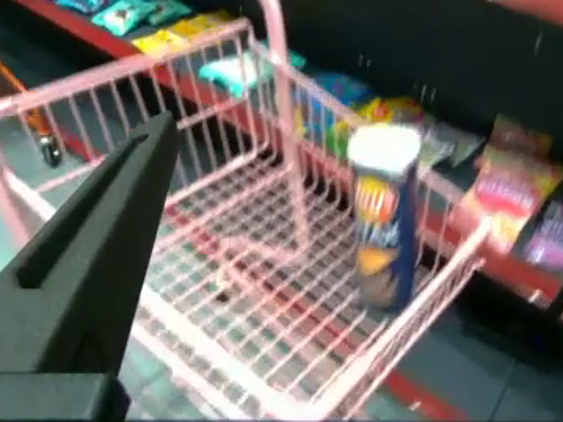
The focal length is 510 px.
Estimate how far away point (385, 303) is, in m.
0.539
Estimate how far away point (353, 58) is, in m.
1.144
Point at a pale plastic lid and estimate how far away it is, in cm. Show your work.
Location: (385, 145)
Endpoints: (347, 149), (419, 149)
Span in pixels = 419 − 347 = 72 px
Real span ≈ 6.6 cm
Depth = focal length × real span / span in pixels = 510 × 6.6 / 72 = 46.8 cm
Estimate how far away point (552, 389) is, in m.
1.028
